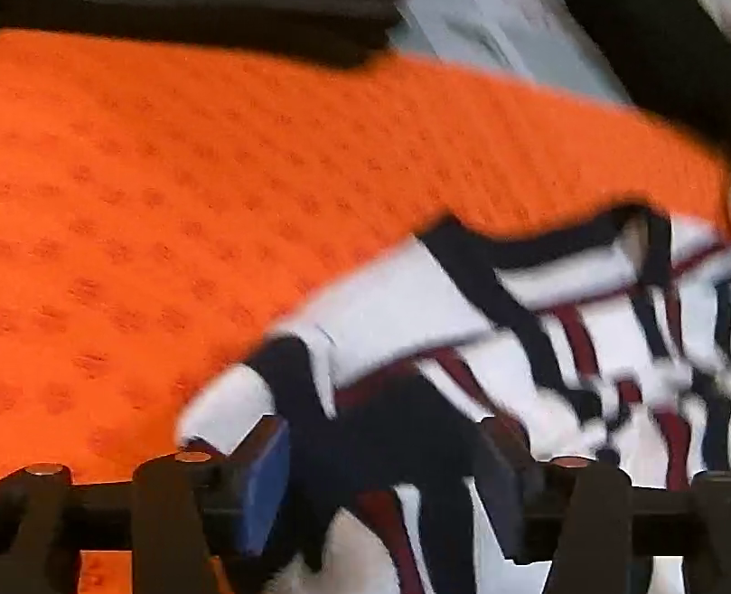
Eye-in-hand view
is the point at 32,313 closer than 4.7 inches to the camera no
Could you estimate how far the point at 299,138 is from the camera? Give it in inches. Around 13.1 inches.
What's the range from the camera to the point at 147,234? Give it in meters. Around 0.257 meters.
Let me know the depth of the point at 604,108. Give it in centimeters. The camera is 54.3 centimeters from the point at 604,108.
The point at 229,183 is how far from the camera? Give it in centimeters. It's about 29.2 centimeters away.
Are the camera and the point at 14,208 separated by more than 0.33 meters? no
